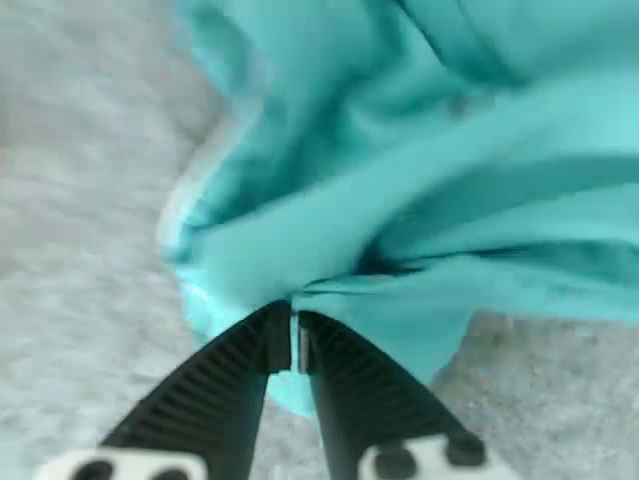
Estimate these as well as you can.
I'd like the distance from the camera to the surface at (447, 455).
75 mm.
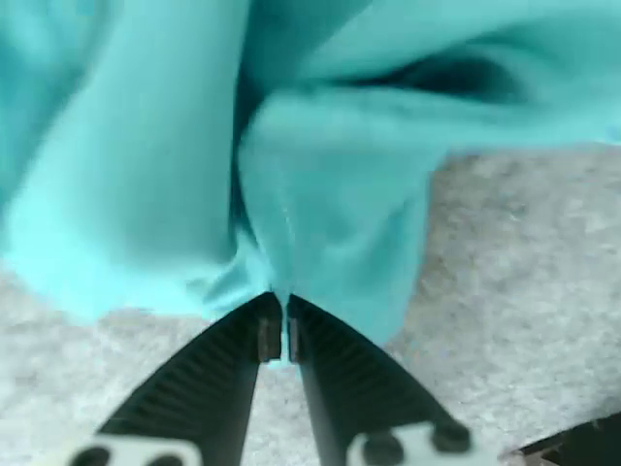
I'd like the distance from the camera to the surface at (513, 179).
127 mm.
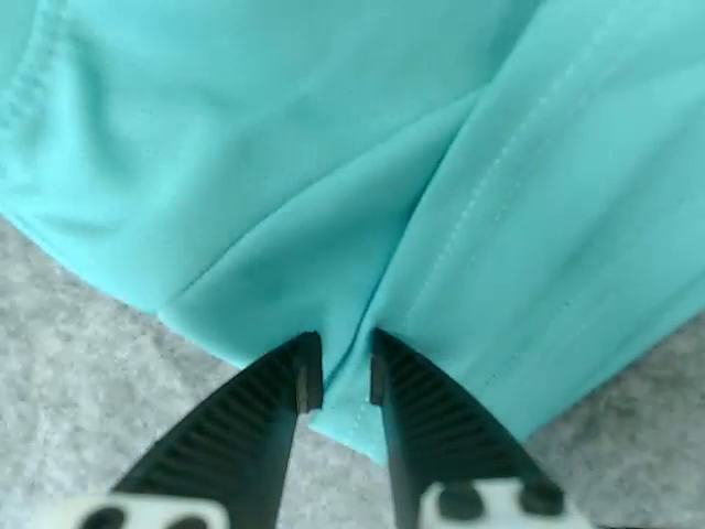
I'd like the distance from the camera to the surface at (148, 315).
121 mm.
